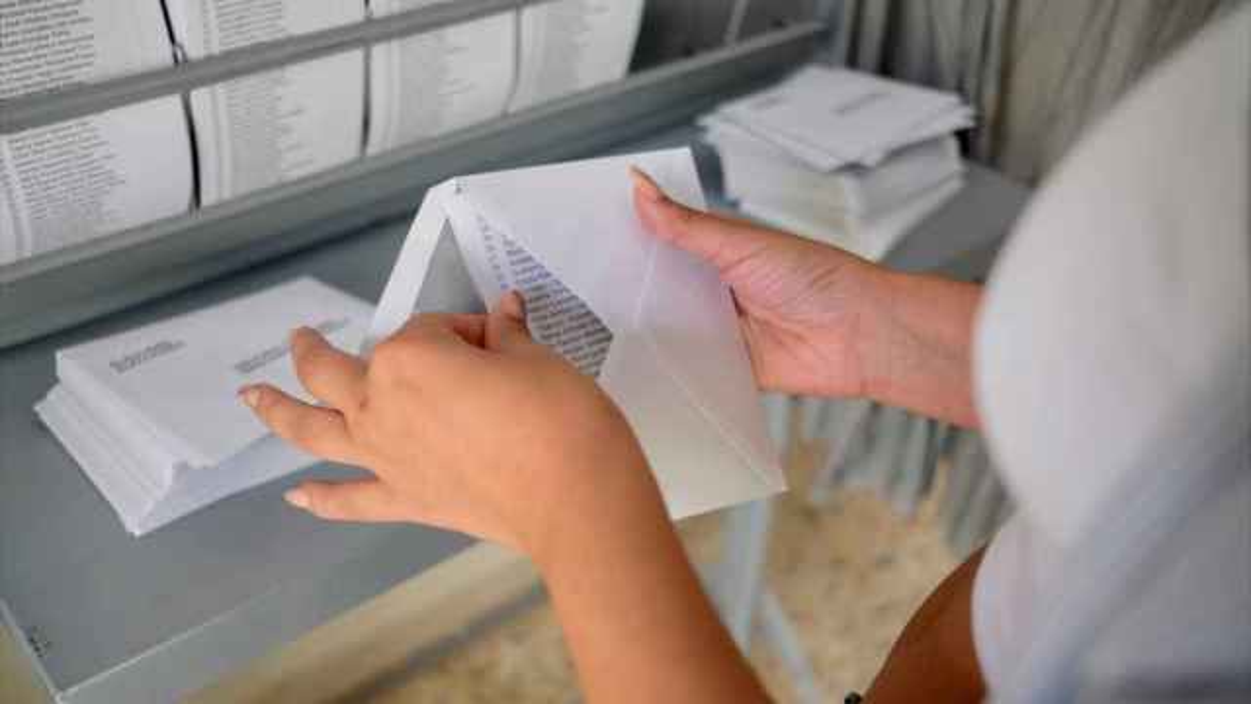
Query: How far does the bundle of paper on shelf at (x=188, y=399) lie from the point of view of this shot? (Unit: centimetres) A rough figure will do. Spell it out.
Result: Eighty-nine centimetres
